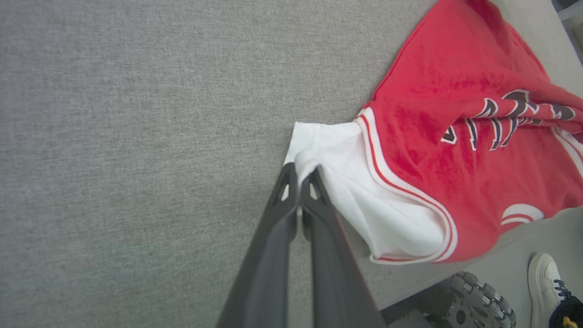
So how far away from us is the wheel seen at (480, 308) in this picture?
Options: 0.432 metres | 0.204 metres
0.432 metres
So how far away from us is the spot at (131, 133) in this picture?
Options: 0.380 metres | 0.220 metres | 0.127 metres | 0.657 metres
0.127 metres
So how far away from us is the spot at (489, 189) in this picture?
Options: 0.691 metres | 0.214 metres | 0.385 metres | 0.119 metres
0.214 metres
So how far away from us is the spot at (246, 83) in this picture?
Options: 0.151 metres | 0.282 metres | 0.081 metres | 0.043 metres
0.151 metres
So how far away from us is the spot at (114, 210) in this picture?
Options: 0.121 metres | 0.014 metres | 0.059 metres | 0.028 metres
0.121 metres
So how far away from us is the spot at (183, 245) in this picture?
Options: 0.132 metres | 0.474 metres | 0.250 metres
0.132 metres
